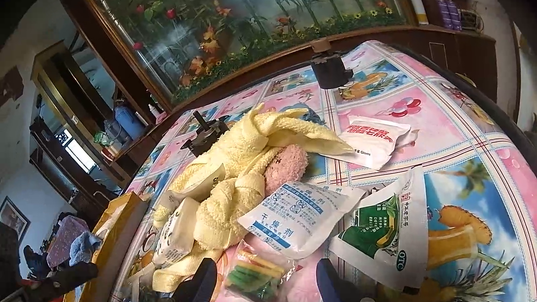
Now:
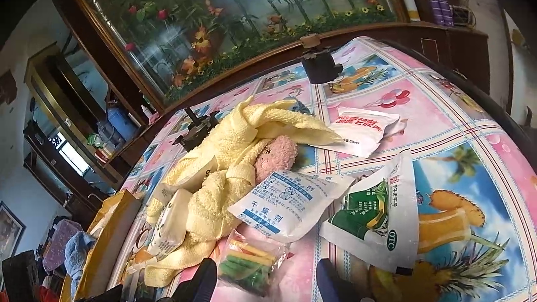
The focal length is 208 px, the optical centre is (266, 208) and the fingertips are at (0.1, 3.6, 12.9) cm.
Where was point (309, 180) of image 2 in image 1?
[320, 192]
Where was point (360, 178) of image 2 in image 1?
[371, 191]
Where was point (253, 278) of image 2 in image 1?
[262, 291]
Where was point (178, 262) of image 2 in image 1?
[185, 269]
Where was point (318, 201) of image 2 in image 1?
[328, 215]
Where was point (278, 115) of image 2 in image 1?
[289, 124]
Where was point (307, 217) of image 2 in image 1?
[317, 232]
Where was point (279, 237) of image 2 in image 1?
[289, 251]
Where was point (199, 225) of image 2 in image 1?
[207, 234]
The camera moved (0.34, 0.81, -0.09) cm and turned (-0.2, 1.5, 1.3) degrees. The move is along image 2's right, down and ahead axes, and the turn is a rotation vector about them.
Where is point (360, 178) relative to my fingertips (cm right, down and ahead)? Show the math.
In image 1: (371, 191)
Lens distortion: small
Corrected for the turn = (371, 191) rotated by (0.2, -1.5, -1.3) degrees = (364, 188)
Disparity in y = 188 - 178 = 10 px
Pixels from centre = 188 - 208 = -20 px
Depth = (focal length × move down - pixels from centre × move ahead) / disparity = (208 × 0.81 - (-20) × (-0.09)) / 10 = (168.48 - 1.8) / 10 = 166.68 / 10 = 16.7 cm
Right of the camera ≈ 8.2 cm
Down from the camera ≈ -2.6 cm
Offset = (right, down, depth) - fingertips = (8.2, -2.6, 16.7) - (0.1, 3.6, 12.9) = (8.1, -6.2, 3.8) cm
Between the fingers? no
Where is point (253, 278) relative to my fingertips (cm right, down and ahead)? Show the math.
In image 1: (262, 291)
Lens distortion: too large to triangulate
Estimated depth ≈ 13.3 cm
Right of the camera = (x - centre x) × depth / focal length = (253 - 266) × 13.3 / 208 = -0.8 cm
Down from the camera = (y - centre y) × depth / focal length = (278 - 208) × 13.3 / 208 = 4.5 cm
Offset = (right, down, depth) - fingertips = (-0.8, 4.5, 13.3) - (0.1, 3.6, 12.9) = (-0.9, 0.9, 0.4) cm
Between the fingers? maybe
